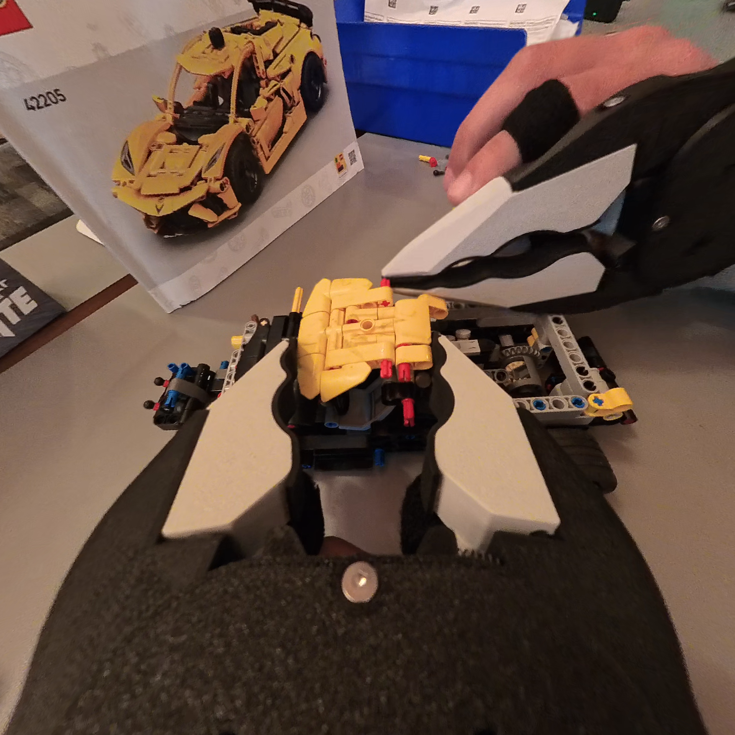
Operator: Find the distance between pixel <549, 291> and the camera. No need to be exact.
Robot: 15 cm
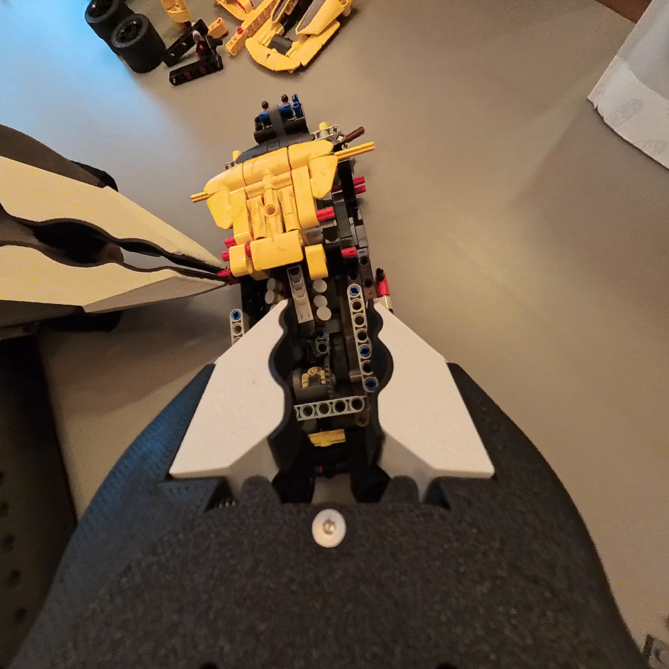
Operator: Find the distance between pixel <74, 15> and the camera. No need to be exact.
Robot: 34 cm
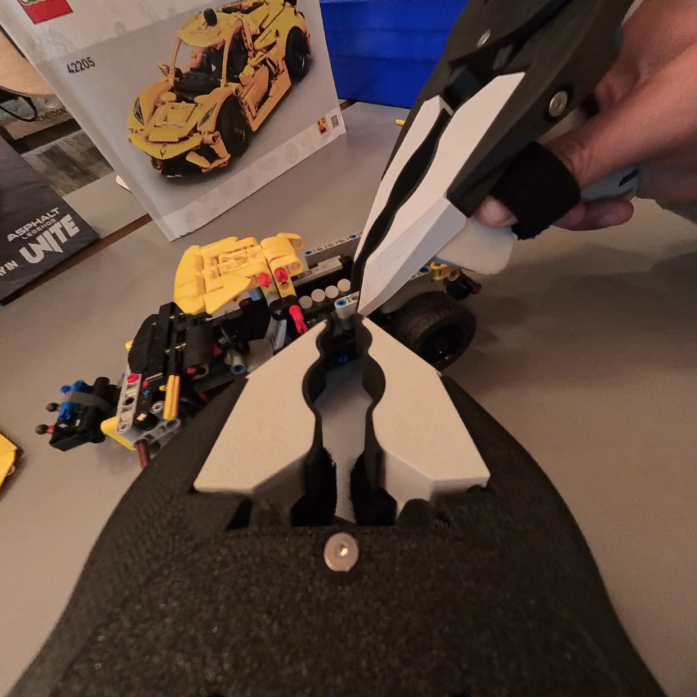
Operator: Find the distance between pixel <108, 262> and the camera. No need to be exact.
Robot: 30 cm
